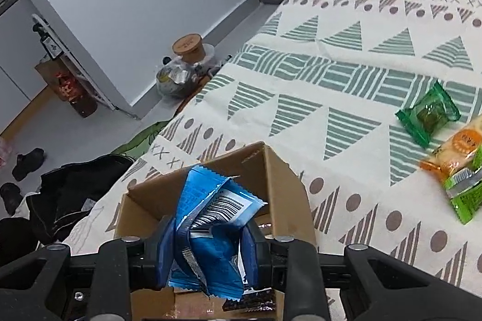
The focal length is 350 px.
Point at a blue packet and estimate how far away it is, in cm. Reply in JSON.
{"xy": [213, 210], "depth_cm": 13.2}
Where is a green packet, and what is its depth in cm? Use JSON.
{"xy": [468, 187], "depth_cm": 21.7}
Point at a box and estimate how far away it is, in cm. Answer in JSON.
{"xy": [141, 219], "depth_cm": 33.9}
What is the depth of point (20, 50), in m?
2.143
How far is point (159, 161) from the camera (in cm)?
48.3
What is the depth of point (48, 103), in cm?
227.0
